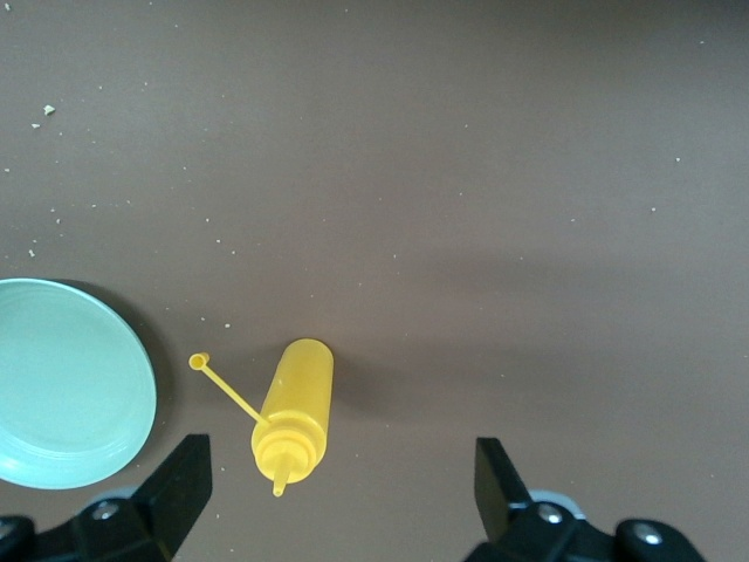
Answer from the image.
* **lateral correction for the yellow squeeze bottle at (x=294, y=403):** left
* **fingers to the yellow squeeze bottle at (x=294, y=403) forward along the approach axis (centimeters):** 13
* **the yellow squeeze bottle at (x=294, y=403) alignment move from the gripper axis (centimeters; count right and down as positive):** (-4, 4)
